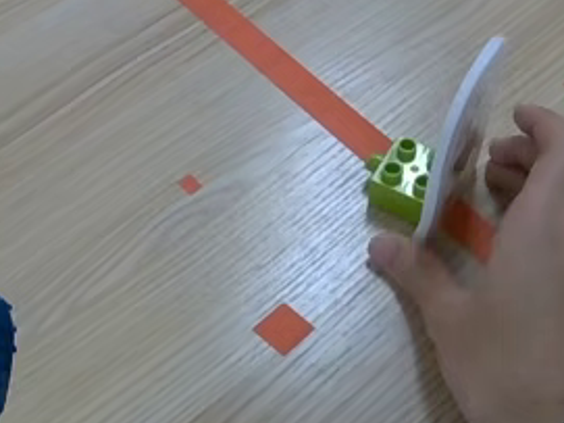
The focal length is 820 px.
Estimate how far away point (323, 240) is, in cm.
38.6
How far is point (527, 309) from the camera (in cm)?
30.4
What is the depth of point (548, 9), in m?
0.457
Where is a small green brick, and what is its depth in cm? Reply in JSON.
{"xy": [398, 178], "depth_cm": 37.8}
